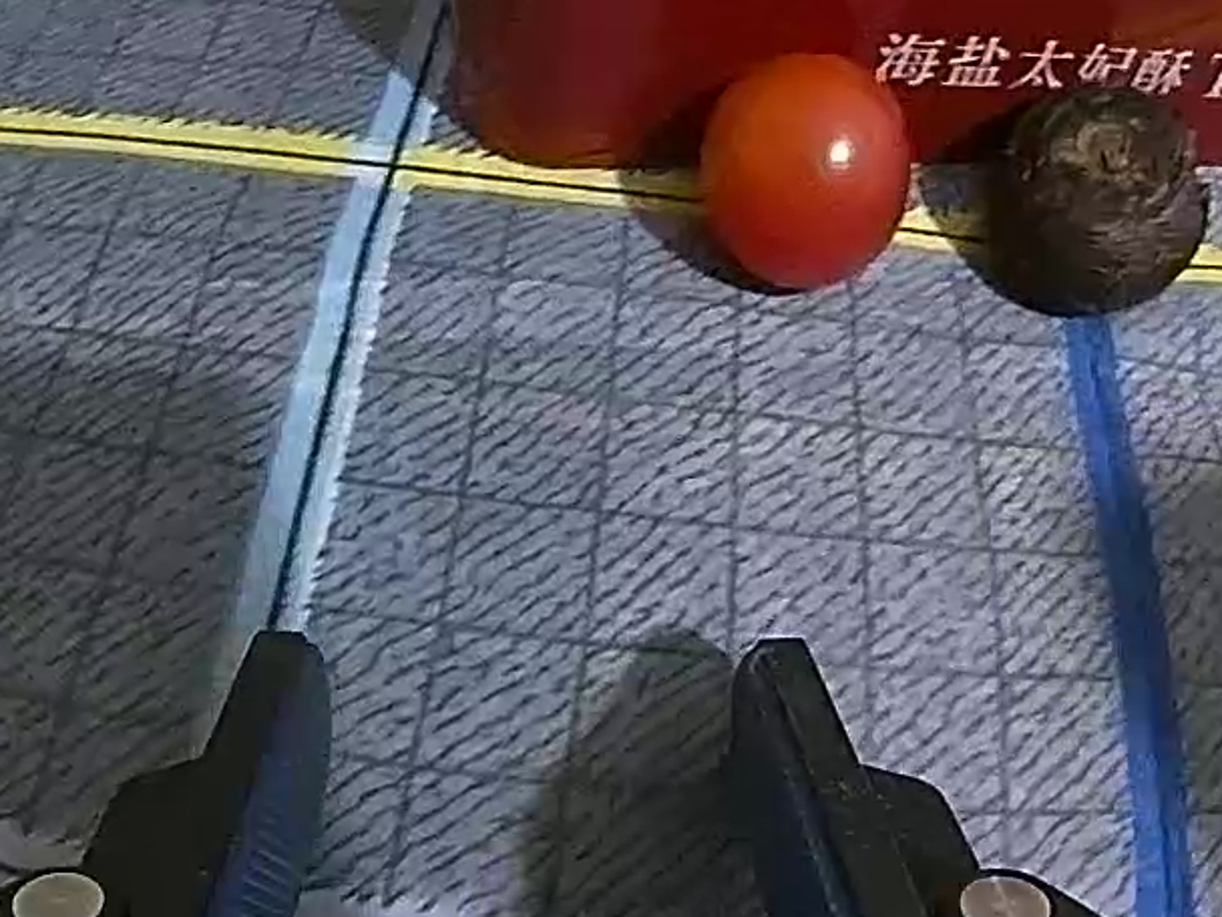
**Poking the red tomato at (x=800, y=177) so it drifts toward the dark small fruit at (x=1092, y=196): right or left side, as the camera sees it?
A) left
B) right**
A

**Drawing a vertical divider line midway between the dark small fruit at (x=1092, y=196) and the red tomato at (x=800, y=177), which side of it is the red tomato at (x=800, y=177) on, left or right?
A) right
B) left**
B

